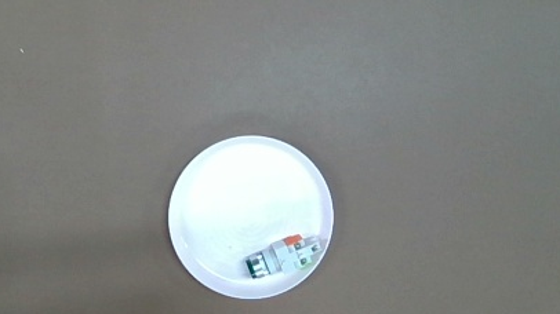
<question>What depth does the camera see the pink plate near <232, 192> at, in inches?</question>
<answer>Around 23.9 inches</answer>
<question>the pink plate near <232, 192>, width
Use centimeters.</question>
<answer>Around 18.6 centimeters</answer>
